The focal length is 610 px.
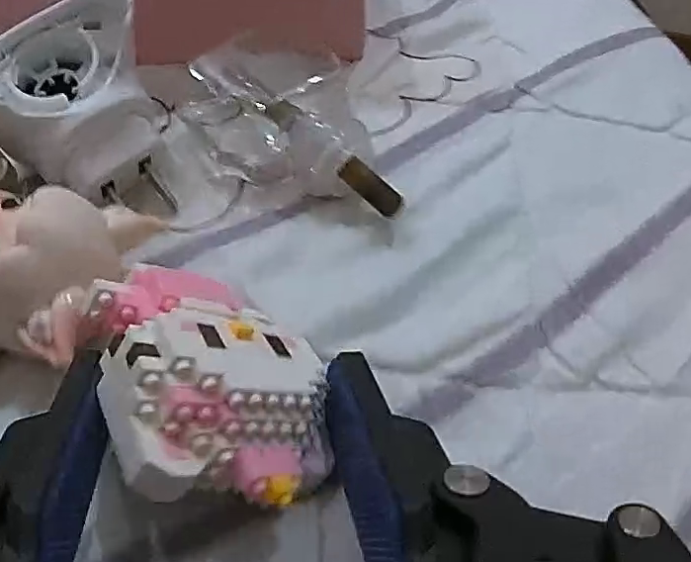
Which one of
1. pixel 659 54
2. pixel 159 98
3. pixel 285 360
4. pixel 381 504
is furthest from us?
pixel 659 54

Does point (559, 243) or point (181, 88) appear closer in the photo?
point (559, 243)

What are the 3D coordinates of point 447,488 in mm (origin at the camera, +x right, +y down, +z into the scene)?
(15, 28, 79)

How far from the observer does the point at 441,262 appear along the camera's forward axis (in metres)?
0.144

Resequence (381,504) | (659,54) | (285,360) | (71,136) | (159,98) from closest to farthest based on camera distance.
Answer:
(381,504) < (285,360) < (71,136) < (159,98) < (659,54)

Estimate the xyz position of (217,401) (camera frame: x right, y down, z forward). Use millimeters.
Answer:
(-19, 19, 92)

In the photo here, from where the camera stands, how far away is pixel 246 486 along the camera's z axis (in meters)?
0.090

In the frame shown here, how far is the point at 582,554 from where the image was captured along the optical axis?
7.3 cm

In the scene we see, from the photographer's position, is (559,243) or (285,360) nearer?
(285,360)

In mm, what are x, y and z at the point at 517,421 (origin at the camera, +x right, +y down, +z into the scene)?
(36, 29, 121)

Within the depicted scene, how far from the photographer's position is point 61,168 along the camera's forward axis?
5.55 inches

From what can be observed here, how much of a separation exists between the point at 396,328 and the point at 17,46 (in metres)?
0.126

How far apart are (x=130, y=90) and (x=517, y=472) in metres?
0.129

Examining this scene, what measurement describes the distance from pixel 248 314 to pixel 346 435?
1.26 inches

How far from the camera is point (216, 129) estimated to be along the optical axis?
17.2 centimetres

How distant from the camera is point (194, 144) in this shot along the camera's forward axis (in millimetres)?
168

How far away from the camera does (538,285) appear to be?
5.54 inches

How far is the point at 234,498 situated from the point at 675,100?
191 mm

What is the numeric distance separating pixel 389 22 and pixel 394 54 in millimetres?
22

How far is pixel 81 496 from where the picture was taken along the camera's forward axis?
8.2cm

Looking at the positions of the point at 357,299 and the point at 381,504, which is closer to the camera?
the point at 381,504

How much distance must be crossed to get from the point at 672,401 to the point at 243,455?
0.096 meters

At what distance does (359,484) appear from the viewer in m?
0.090
